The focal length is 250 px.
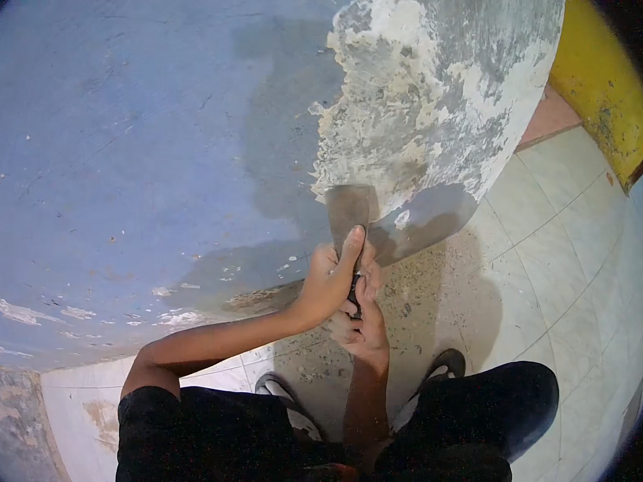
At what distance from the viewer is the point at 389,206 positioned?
35.9 centimetres

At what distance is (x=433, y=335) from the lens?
590mm

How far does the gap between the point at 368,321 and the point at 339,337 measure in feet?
0.152

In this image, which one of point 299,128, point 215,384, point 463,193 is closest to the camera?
point 299,128

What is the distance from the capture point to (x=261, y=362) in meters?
0.637

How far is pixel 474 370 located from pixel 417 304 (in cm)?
26.8

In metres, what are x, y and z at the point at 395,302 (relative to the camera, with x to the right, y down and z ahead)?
(0.206, 0.167, 0.644)

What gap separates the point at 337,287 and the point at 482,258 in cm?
59.5

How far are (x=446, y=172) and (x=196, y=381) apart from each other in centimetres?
86.5

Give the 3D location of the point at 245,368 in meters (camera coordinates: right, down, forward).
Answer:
(-0.216, 0.377, 0.634)

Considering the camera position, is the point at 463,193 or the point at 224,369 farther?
the point at 224,369

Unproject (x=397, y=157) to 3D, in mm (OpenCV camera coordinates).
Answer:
(87, -93, 257)

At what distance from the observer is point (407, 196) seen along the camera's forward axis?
13.80 inches

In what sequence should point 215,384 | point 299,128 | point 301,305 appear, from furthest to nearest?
1. point 215,384
2. point 301,305
3. point 299,128

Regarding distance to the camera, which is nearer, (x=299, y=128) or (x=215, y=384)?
(x=299, y=128)

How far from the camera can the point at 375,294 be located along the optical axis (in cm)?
28.1

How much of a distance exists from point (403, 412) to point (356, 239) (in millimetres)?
500

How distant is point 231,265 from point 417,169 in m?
0.294

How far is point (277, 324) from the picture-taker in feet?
0.928

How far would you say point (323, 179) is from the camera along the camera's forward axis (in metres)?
0.249

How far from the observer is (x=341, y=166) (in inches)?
9.45

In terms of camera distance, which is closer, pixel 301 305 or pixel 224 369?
pixel 301 305

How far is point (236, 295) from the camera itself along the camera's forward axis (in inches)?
18.75
